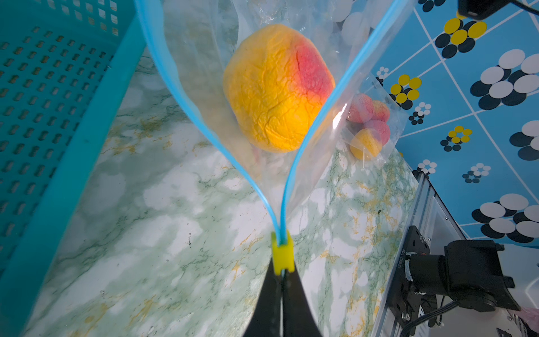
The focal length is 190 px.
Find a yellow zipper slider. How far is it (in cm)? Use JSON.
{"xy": [281, 254], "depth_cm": 8.8}
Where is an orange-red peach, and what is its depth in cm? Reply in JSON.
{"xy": [277, 87], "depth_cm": 11.9}
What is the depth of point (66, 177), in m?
0.104
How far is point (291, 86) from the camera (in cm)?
11.9
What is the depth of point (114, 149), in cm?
20.4
